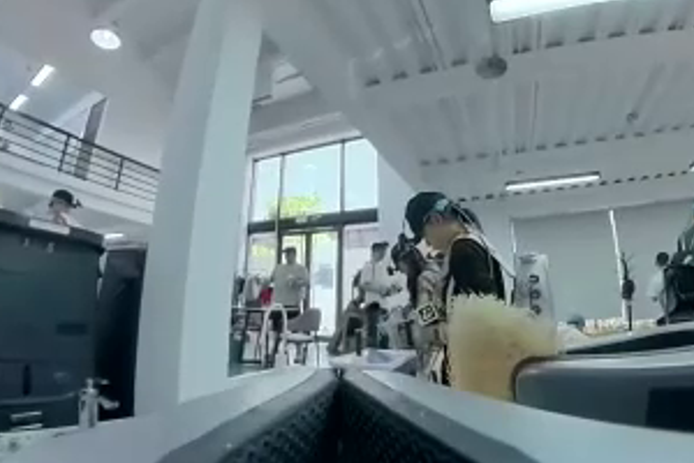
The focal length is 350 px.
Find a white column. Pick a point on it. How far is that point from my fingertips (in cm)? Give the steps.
Where the fingertips would meet: pixel (355, 366), depth: about 11.0 cm
White column: pixel (200, 216), depth: about 119.5 cm
Forward = object depth - fingertip depth = 119.5 - 11.0 = 108.5 cm
Right of the fingertips: about -47.5 cm
Down from the fingertips: about -1.5 cm
Total distance = sqrt(forward^2 + right^2 + down^2) = sqrt(108.5^2 + (-47.5)^2 + (-1.5)^2) = 118.5 cm
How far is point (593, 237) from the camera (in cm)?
402.8
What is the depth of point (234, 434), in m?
0.07
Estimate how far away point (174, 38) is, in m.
2.77
